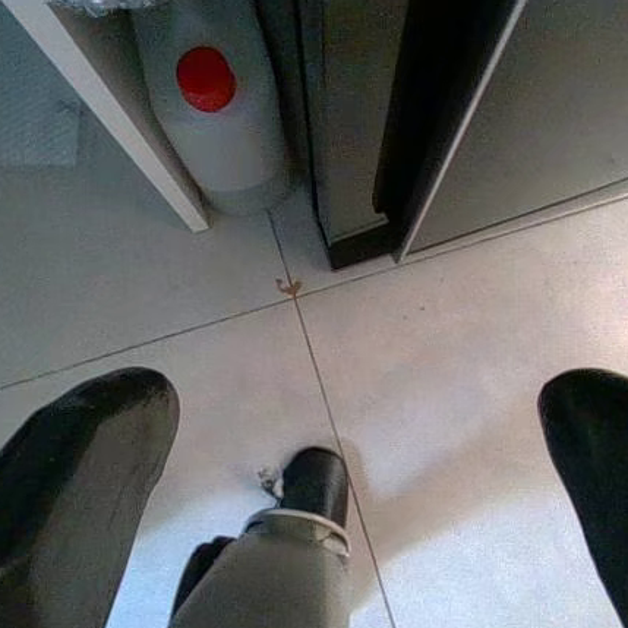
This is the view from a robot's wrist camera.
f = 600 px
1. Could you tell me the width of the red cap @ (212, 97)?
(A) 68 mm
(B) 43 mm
(B) 43 mm
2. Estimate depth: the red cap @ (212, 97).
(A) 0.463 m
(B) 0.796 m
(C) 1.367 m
(A) 0.463 m
